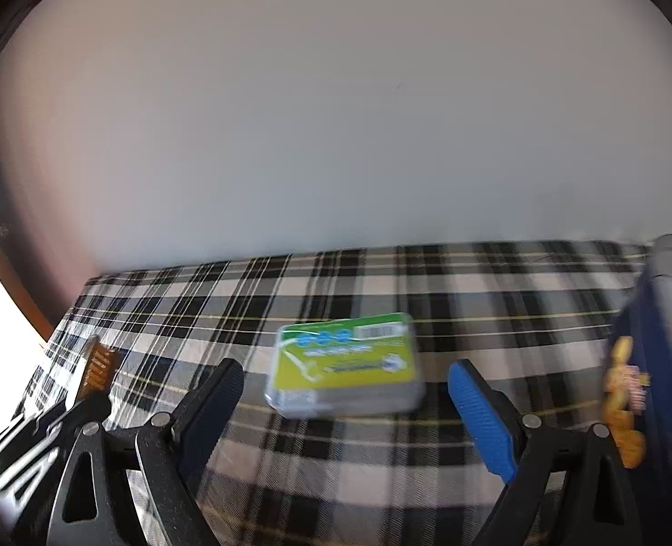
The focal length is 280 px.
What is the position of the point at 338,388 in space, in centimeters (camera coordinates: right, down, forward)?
(0.1, 5.5, 12.5)

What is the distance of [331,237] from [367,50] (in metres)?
0.159

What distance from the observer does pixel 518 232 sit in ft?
0.687

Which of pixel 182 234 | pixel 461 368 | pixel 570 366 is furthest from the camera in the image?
pixel 182 234

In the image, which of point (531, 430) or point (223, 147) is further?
point (223, 147)

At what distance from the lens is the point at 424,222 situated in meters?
0.222

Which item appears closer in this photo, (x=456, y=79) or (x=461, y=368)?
(x=461, y=368)

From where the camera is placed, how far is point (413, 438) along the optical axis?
0.385ft

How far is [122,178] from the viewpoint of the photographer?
230mm

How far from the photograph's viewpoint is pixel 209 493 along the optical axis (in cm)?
10.3

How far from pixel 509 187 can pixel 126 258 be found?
0.450 metres

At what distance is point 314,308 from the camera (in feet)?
0.661

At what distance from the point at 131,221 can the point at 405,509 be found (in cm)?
37.1

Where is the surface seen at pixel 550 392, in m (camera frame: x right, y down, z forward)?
(0.122, 0.067, 0.112)

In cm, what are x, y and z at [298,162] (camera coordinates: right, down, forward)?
(-3.0, -8.7, 20.7)

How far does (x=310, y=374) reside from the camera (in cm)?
13.3

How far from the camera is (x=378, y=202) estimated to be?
219mm

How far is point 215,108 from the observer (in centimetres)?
18.3

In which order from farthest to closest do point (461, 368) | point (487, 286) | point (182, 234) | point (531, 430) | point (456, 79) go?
1. point (182, 234)
2. point (487, 286)
3. point (456, 79)
4. point (461, 368)
5. point (531, 430)

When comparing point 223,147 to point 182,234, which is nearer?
point 223,147

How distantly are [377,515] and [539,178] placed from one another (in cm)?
25.6

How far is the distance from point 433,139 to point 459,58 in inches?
2.68

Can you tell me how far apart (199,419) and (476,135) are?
23.0 cm
